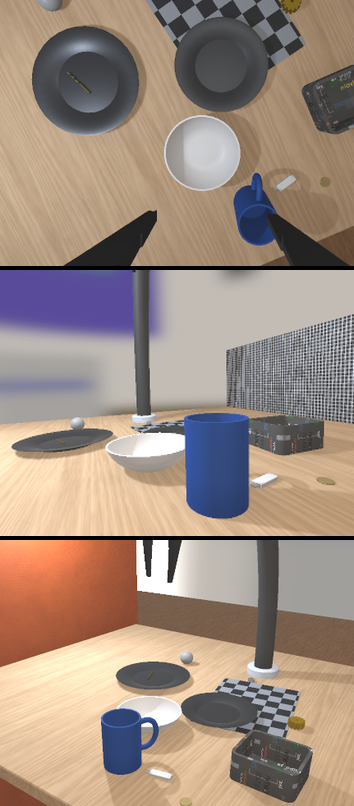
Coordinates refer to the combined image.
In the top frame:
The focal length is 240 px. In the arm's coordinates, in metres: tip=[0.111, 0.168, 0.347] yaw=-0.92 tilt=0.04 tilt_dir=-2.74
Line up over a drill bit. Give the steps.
Drill bit: at (79, 83)
Going straight down, the gripper lands at: (215, 145)
Offset right in the image ≈ -0.258 m
Offset up in the image ≈ 0.113 m
Image right, in the arm's axes = (cos(yaw), sin(yaw)) = (cos(-0.92), sin(-0.92)) = (0.606, -0.796)
Image up, in the arm's axes = (-sin(yaw), cos(yaw)) = (0.796, 0.606)
Move = offset right × image right + offset up × image up = -0.258 × (0.606, -0.796) + 0.113 × (0.796, 0.606) = (-0.066, 0.274) m
New position = tip + move = (0.111, 0.168) + (-0.066, 0.274) = (0.045, 0.442) m
Length of the move = √((-0.066)² + 0.274²) = 0.282 m
Lined up before moving (within 0.02 m)? 0.282 ≥ 0.02, so no
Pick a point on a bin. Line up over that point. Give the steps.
Bin: at (348, 97)
Going straight down, the gripper lands at: (215, 145)
Offset right in the image ≈ 0.247 m
Offset up in the image ≈ 0.095 m
Image right, in the arm's axes = (cos(yaw), sin(yaw)) = (cos(-0.92), sin(-0.92)) = (0.606, -0.796)
Image up, in the arm's axes = (-sin(yaw), cos(yaw)) = (0.796, 0.606)
Move = offset right × image right + offset up × image up = 0.247 × (0.606, -0.796) + 0.095 × (0.796, 0.606) = (0.225, -0.139) m
New position = tip + move = (0.111, 0.168) + (0.225, -0.139) = (0.336, 0.029) m
Length of the move = √(0.225² + (-0.139)²) = 0.264 m
Lined up before moving (within 0.02 m)? 0.264 ≥ 0.02, so no
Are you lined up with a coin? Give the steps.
Coin: at (325, 181)
Going straight down, the gripper lands at: (215, 145)
Offset right in the image ≈ 0.212 m
Offset up in the image ≈ -0.066 m
Image right, in the arm's axes = (cos(yaw), sin(yaw)) = (cos(-0.92), sin(-0.92)) = (0.606, -0.796)
Image up, in the arm's axes = (-sin(yaw), cos(yaw)) = (0.796, 0.606)
Move = offset right × image right + offset up × image up = 0.212 × (0.606, -0.796) + (-0.066) × (0.796, 0.606) = (0.076, -0.209) m
New position = tip + move = (0.111, 0.168) + (0.076, -0.209) = (0.187, -0.041) m
Length of the move = √(0.076² + (-0.209)²) = 0.222 m
Lined up (within 0.02 m)? 0.222 ≥ 0.02, so no
